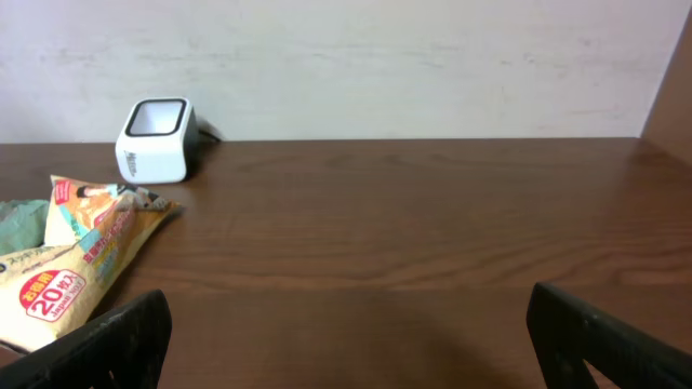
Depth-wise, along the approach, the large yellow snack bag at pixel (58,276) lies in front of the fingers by 140 mm.
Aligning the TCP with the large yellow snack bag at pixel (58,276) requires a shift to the left.
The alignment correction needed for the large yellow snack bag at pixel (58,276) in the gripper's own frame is 217 mm to the left and 96 mm down.
